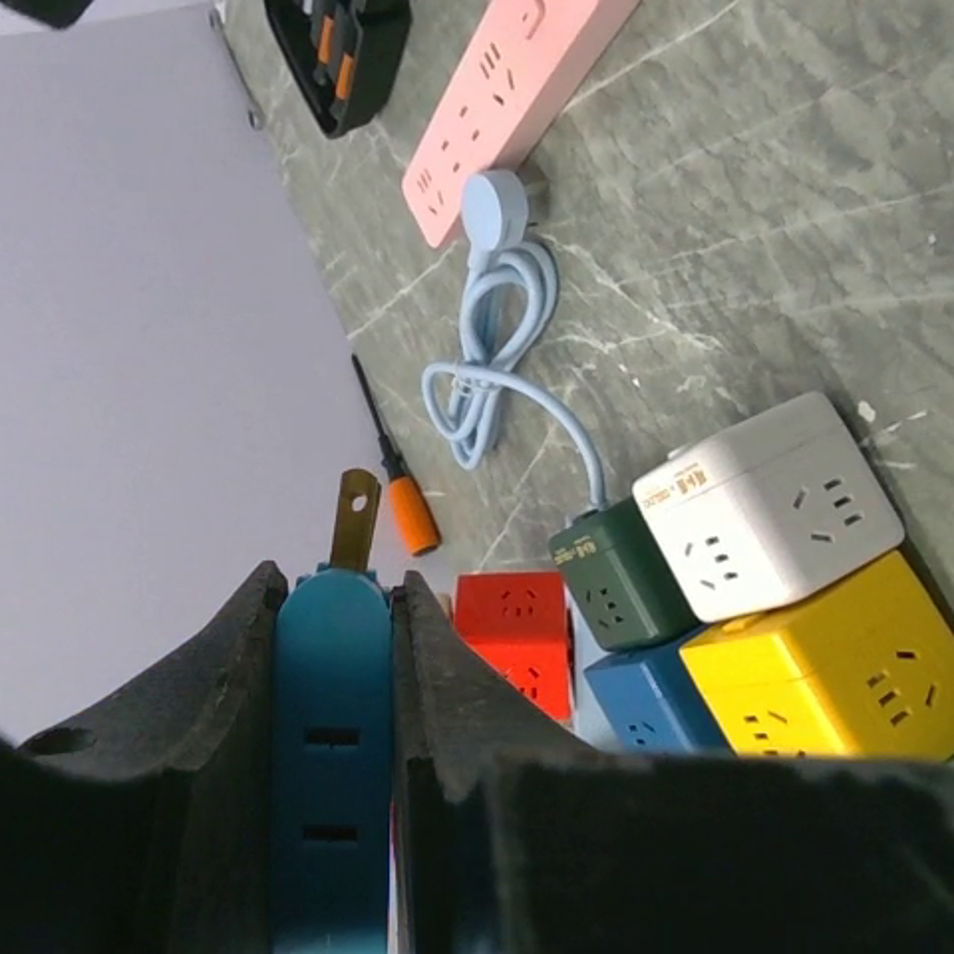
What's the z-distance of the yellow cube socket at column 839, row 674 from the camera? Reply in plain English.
The yellow cube socket at column 839, row 674 lies at roughly 255mm from the camera.
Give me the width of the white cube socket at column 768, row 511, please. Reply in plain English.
To grasp the white cube socket at column 768, row 511, the gripper must open about 71mm.
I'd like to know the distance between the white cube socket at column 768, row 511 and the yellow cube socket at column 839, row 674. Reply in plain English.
Measured in 3D, the distance from the white cube socket at column 768, row 511 to the yellow cube socket at column 839, row 674 is 52mm.
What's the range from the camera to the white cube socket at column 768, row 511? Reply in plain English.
Along the camera's viewing axis, the white cube socket at column 768, row 511 is 267mm out.
